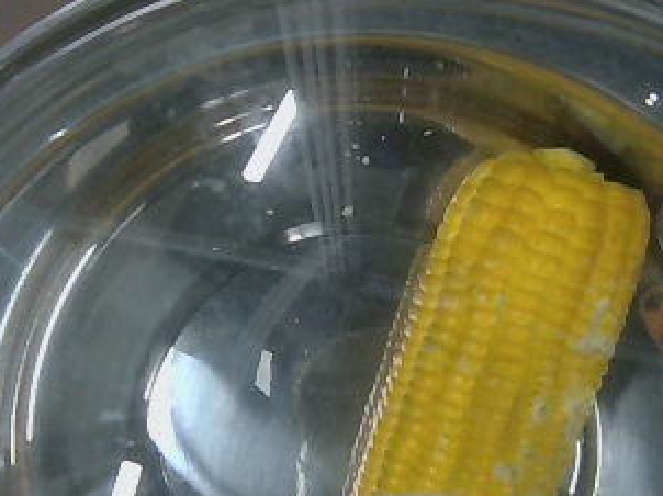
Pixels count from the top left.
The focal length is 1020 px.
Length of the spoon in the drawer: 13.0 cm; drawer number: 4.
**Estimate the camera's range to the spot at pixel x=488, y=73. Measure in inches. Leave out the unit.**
8.4

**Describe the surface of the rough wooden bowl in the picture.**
The bowl is not rough wood; it is smooth, shiny and looks like clear glass.

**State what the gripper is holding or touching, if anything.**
No gripper can be seen in the photo, so nothing is seen being held or touched by one.

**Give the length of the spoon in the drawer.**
13.0 cm

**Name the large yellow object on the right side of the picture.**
It is a cob of corn.

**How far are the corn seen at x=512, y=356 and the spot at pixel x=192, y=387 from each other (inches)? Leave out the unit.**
3.6

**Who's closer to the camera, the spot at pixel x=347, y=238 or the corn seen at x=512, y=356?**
corn seen at x=512, y=356

